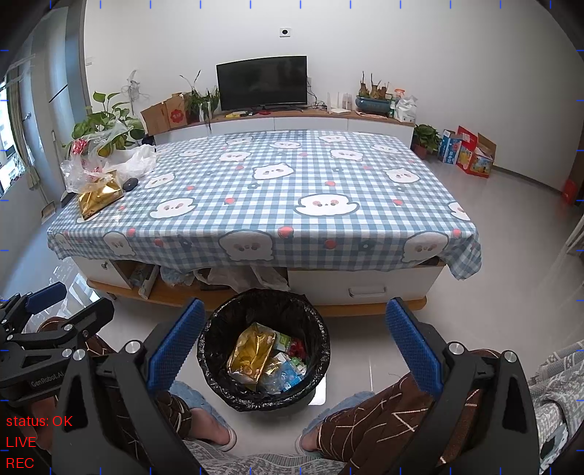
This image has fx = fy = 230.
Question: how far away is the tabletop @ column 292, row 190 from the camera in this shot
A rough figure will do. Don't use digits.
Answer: four hundred eighty-one millimetres

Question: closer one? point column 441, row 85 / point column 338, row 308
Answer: point column 338, row 308

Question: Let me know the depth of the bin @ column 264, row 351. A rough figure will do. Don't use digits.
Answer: five hundred twenty-nine millimetres

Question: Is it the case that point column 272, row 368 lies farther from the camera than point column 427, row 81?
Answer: no

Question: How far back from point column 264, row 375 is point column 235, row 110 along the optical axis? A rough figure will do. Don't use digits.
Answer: one thousand one hundred seventy millimetres

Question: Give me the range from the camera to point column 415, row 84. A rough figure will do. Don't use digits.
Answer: one thousand four hundred forty-six millimetres

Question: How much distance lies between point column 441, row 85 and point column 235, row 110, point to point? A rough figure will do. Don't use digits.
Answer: one thousand nine hundred three millimetres

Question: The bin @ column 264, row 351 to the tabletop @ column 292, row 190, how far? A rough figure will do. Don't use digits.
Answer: four hundred seven millimetres

